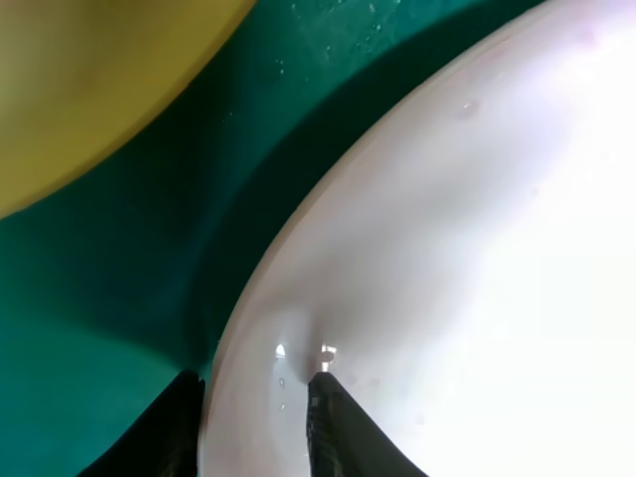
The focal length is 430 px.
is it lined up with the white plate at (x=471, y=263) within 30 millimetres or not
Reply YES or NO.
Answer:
NO
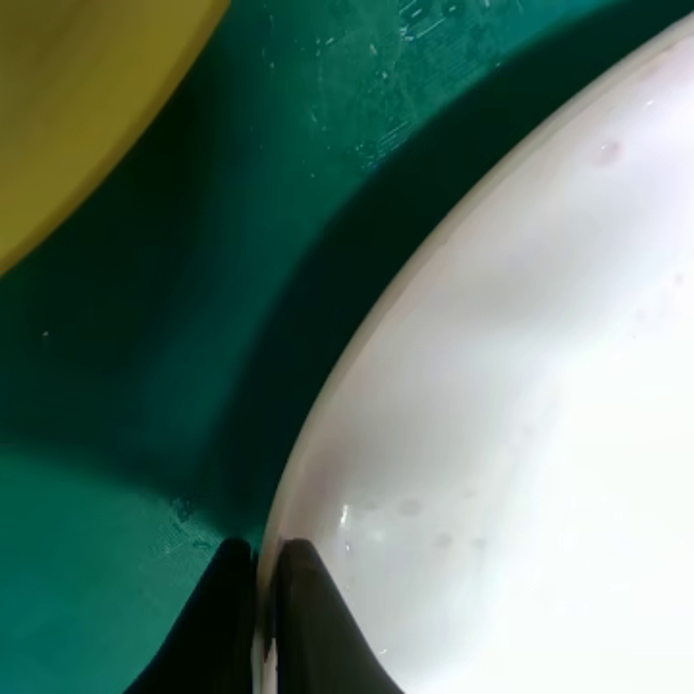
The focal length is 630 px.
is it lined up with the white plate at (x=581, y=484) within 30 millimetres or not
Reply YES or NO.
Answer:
NO
